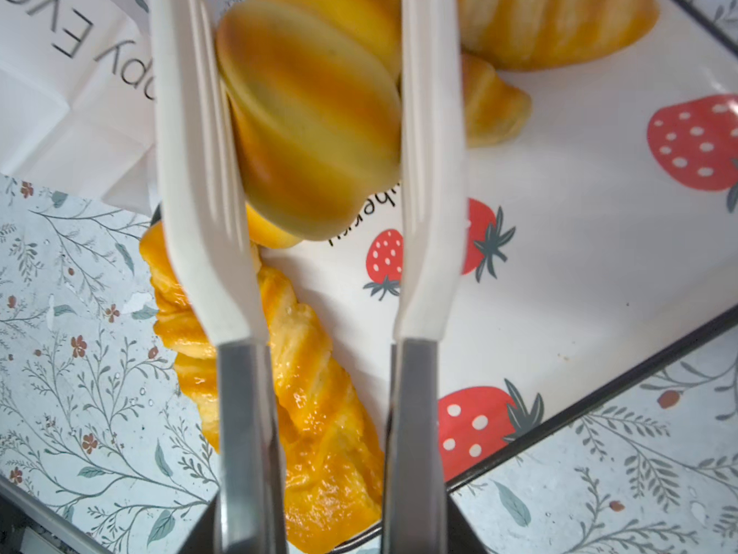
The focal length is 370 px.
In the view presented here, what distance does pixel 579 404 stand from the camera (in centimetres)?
20.7

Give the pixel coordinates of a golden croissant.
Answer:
[311, 115]

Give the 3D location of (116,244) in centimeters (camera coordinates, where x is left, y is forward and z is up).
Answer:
(22.2, 30.2, 2.7)

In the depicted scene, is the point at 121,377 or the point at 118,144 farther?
the point at 121,377

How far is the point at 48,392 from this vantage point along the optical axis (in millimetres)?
307

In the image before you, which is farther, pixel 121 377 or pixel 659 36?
pixel 121 377

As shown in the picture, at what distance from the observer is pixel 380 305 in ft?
0.809

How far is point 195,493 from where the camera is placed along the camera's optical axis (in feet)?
0.883

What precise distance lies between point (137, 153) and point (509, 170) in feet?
0.814

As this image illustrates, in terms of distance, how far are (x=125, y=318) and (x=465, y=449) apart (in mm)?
279

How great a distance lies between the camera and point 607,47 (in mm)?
210

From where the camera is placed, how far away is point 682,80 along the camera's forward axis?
8.59 inches

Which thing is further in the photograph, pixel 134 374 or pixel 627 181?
pixel 134 374

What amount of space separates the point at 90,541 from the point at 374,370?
0.282m

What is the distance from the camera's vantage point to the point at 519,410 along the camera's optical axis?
0.726ft

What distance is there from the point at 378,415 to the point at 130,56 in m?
0.247

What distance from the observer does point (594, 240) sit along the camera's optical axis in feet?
0.733

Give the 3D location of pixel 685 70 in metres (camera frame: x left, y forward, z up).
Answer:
(-0.171, 0.217, 0.105)
